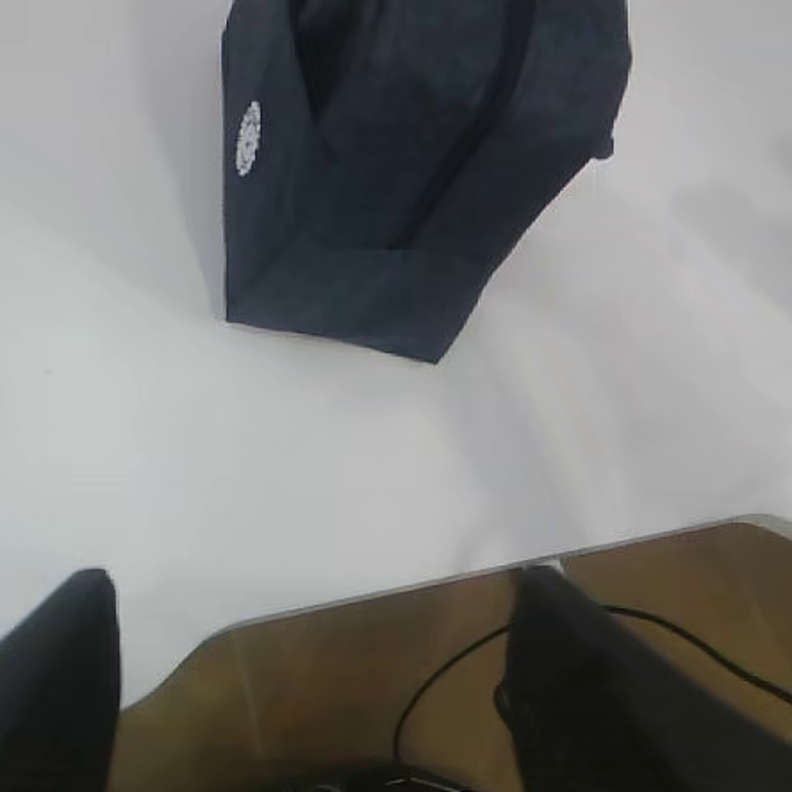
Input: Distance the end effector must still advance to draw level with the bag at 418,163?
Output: Still 0.251 metres.
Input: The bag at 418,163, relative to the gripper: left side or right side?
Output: For the bag at 418,163, it's right.
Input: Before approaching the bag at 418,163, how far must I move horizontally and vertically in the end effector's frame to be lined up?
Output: It's 0.042 metres to the right and 0.036 metres up in the gripper's frame.
